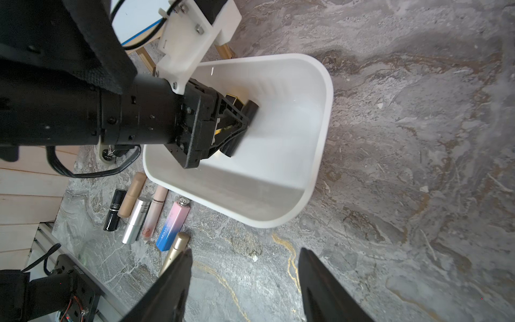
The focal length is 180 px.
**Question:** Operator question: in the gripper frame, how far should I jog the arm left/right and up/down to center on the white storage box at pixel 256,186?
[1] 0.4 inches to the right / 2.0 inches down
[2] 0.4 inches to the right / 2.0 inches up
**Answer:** [1]

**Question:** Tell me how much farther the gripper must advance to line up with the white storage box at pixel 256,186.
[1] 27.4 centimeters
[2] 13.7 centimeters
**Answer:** [2]

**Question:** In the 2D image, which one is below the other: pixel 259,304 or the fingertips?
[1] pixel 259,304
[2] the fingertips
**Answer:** [1]

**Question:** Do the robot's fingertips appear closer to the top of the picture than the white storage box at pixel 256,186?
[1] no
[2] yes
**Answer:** [1]

